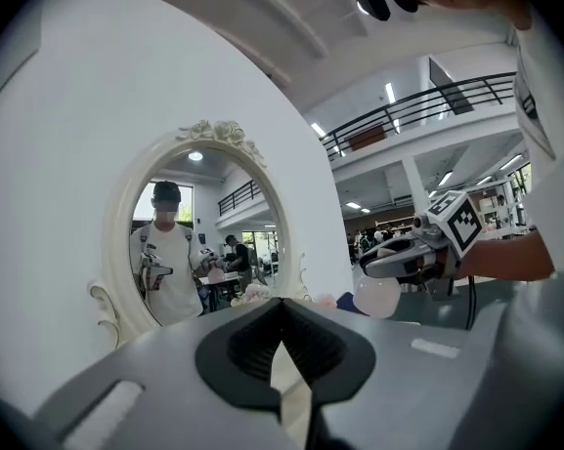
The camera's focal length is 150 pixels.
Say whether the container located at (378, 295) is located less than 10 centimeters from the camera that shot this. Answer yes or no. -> No
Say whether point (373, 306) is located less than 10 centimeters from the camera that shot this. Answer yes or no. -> No
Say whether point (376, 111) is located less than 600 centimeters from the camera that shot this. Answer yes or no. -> Yes
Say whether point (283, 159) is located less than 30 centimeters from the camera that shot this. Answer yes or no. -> No
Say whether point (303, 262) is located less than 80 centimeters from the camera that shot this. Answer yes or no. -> Yes
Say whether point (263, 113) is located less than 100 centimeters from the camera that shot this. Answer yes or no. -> Yes
